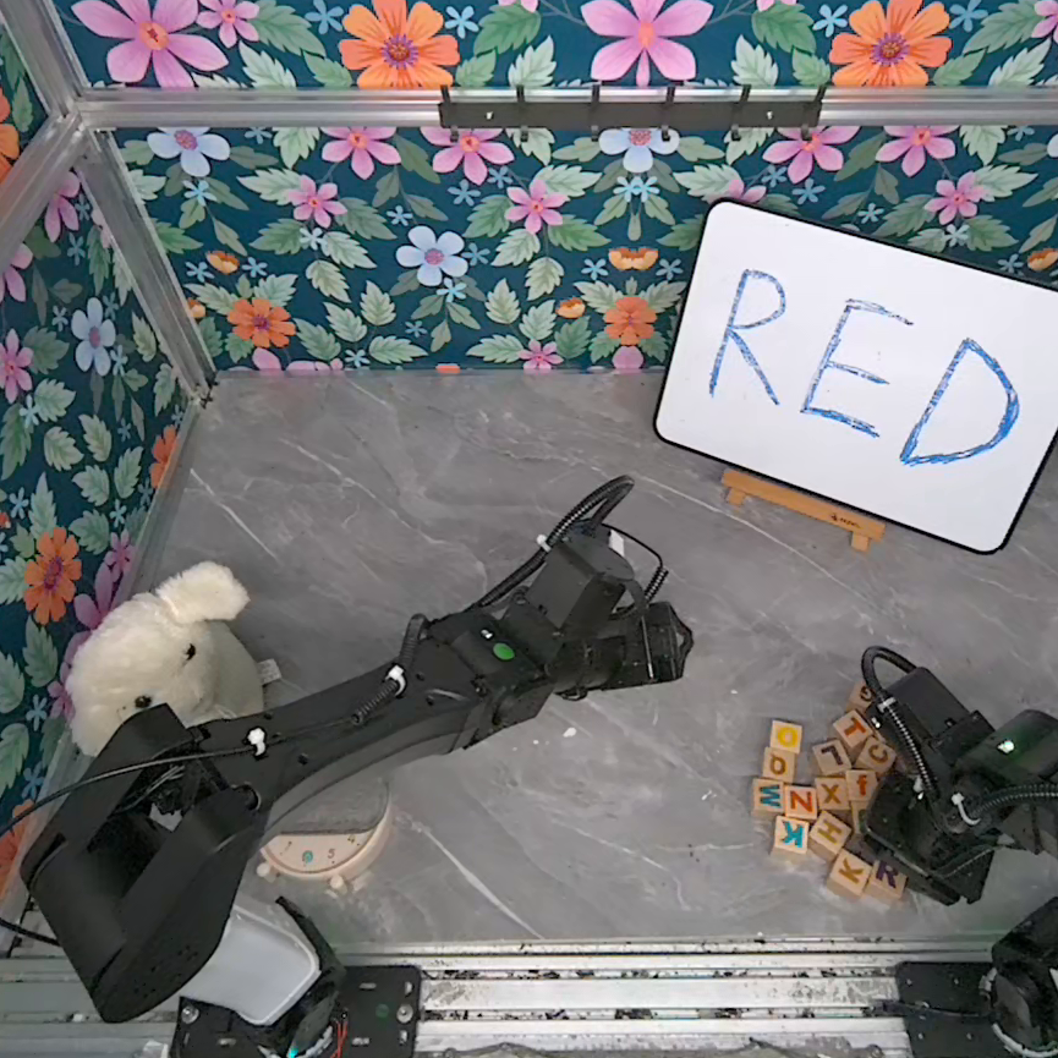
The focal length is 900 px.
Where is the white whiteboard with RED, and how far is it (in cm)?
(941, 423), 95.1 cm
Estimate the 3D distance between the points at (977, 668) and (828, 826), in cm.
26.4
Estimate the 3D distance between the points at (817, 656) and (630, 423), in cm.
38.6
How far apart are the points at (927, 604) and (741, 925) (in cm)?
41.1
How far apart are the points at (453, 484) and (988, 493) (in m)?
0.614
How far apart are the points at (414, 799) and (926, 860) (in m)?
0.469
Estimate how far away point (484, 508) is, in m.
1.090
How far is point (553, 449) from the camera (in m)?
1.151
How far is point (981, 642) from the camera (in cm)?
98.1
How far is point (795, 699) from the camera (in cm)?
93.7
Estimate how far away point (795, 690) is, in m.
0.943
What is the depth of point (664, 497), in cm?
110.3
